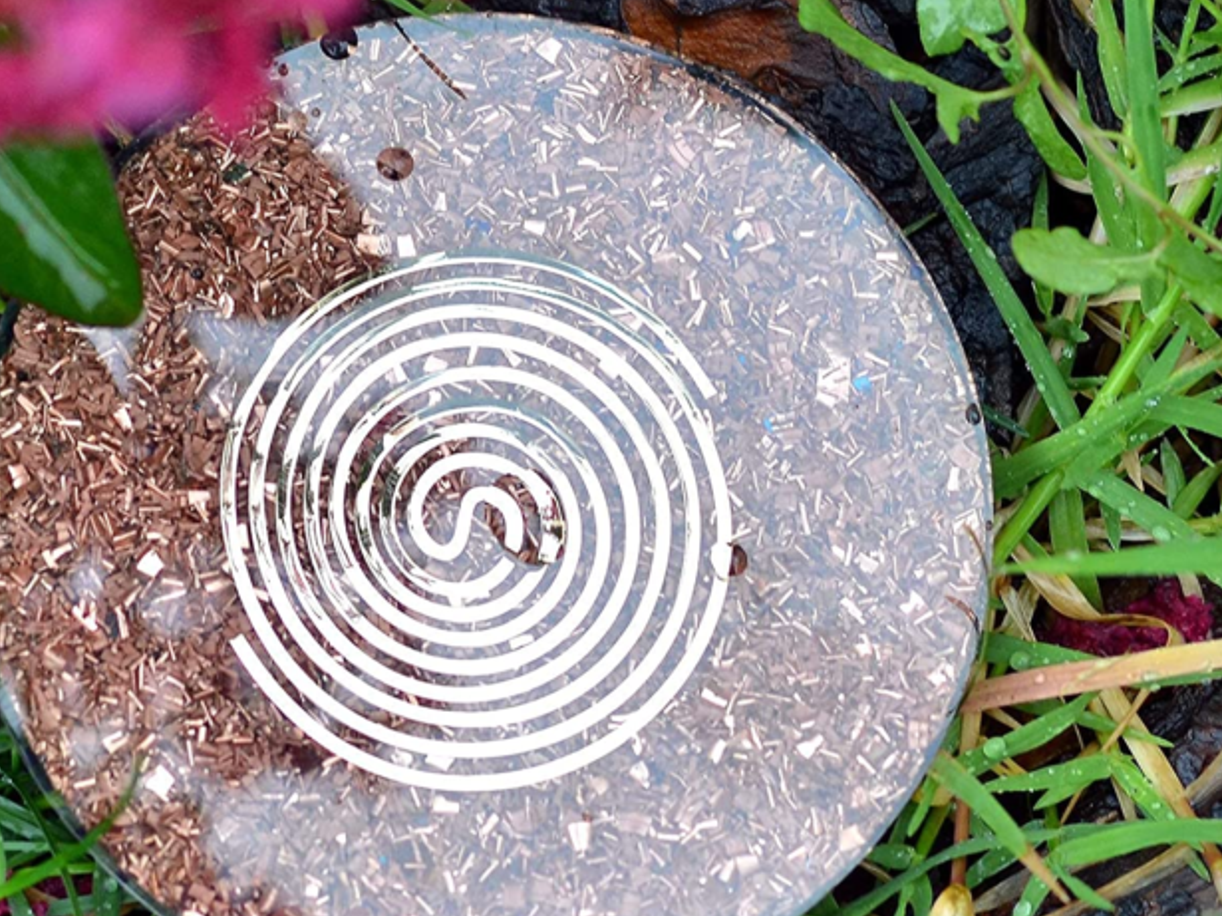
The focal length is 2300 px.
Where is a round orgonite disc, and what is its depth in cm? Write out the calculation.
Position in the image: (487, 525)
Edge pixels: (82, 819), (885, 223)
Span in the image = sqrt((885 - 82)^2 + (819 - 223)^2) = 1000 px
Physical span: about 9.8 cm
Distance = focal length * physical span / span in the image = 2300 * 9.8 / 1000 = 22.5 cm
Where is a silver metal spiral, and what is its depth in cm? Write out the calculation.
Position in the image: (475, 521)
Edge pixels: (448, 787), (499, 255)
Span in the image = sqrt((499 - 448)^2 + (787 - 255)^2) = 534 px
Physical span: about 5.3 cm
Distance = focal length * physical span / span in the image = 2300 * 5.3 / 534 = 22.8 cm
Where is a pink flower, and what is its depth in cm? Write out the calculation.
Position in the image: (1135, 634)
Edge pixels: (1046, 640), (1211, 610)
Span in the image = sqrt((1211 - 1046)^2 + (640 - 610)^2) = 168 px
Physical span: about 1.8 cm
Distance = focal length * physical span / span in the image = 2300 * 1.8 / 168 = 24.6 cm
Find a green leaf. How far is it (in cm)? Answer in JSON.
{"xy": [6, 207], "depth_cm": 18.6}
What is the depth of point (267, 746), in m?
0.221
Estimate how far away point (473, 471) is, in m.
0.227
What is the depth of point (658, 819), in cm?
22.2
